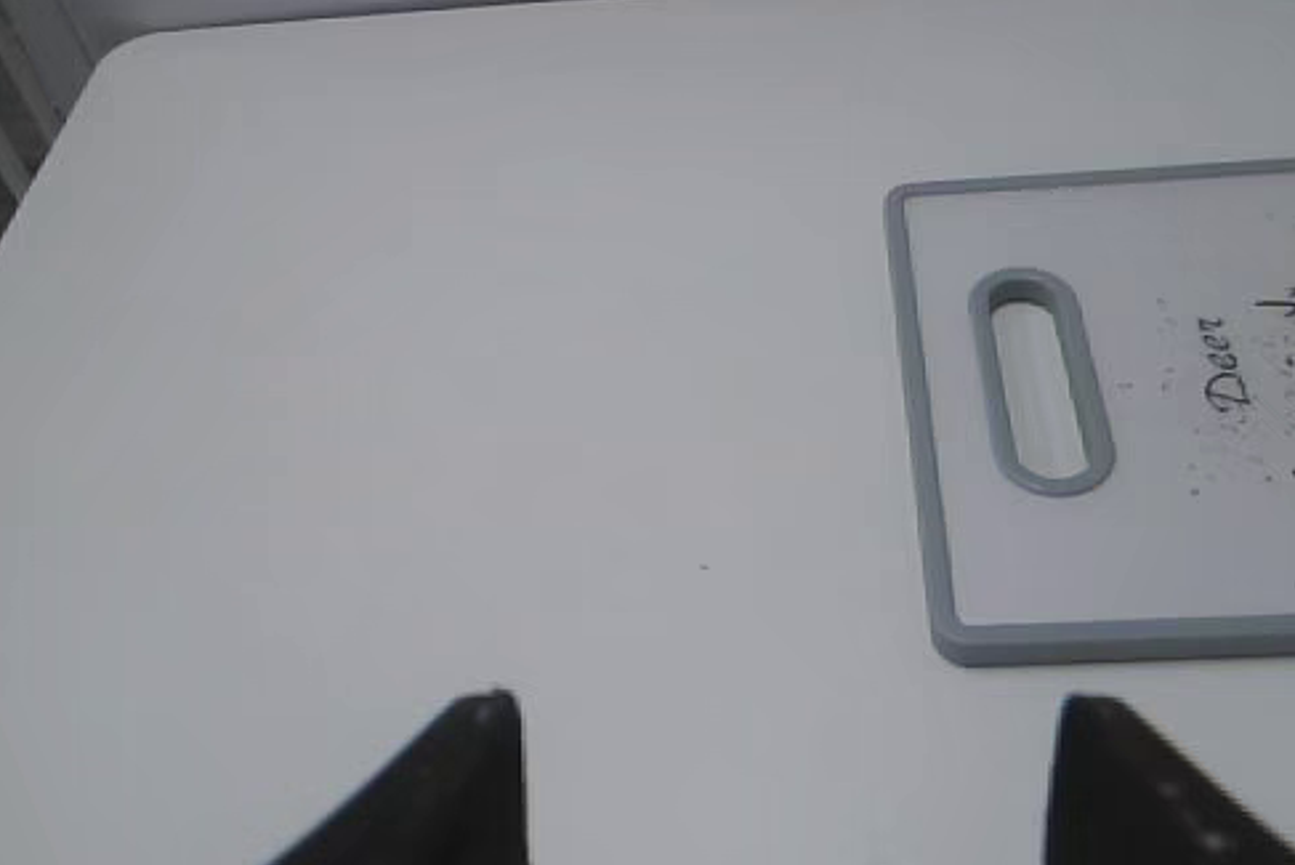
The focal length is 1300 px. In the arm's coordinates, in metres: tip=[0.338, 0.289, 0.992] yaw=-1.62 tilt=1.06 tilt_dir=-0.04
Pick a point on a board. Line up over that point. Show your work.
Board: at (1181, 618)
Spot straight below the gripper: below the picture
Error right in the picture ≈ 0.120 m
Error up in the picture ≈ 0.164 m
Picture right, in the arm's axes = (cos(yaw), sin(yaw)) = (cos(-1.62), sin(-1.62)) = (-0.049, -0.999)
Picture up, in the arm's axes = (-sin(yaw), cos(yaw)) = (0.999, -0.049)
Move = error right × picture right + error up × picture up = 0.120 × (-0.049, -0.999) + 0.164 × (0.999, -0.049) = (0.158, -0.128) m
Goal = tip + move = (0.338, 0.289) + (0.158, -0.128) = (0.496, 0.161) m
Length of the move = √(0.158² + (-0.128)²) = 0.203 m
Lined up before moving (within 0.02 m)? 0.203 ≥ 0.02, so no
